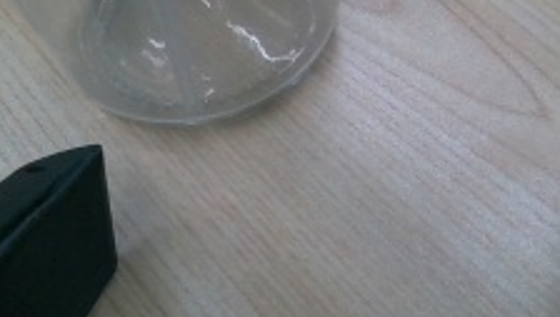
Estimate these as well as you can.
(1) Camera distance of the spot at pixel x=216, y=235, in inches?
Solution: Approximately 3.9 in.
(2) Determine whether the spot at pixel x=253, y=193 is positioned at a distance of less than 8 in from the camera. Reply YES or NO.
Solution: YES.
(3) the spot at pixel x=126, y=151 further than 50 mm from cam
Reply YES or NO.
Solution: YES.
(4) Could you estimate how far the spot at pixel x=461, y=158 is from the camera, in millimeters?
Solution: Approximately 103 mm.
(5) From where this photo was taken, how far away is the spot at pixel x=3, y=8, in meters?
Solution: Approximately 0.127 m.
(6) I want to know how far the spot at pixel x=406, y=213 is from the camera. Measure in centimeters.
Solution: Approximately 9.9 cm.
